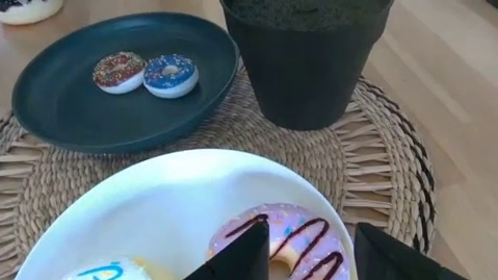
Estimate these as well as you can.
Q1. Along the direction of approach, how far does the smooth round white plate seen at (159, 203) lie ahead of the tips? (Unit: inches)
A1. About 5.0 in, forward only.

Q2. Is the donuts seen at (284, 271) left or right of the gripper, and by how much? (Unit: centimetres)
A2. My estimate is 1.0 cm left.

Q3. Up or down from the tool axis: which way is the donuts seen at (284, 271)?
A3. Move down.

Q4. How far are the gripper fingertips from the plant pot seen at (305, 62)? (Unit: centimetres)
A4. I estimate 15.3 cm.

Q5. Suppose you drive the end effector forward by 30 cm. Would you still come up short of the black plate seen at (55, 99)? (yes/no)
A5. no

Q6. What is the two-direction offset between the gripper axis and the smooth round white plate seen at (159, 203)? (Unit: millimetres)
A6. Move 99 mm left and 41 mm down.

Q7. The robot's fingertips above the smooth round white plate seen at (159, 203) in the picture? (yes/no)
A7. No.

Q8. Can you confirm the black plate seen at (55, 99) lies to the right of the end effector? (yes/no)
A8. no

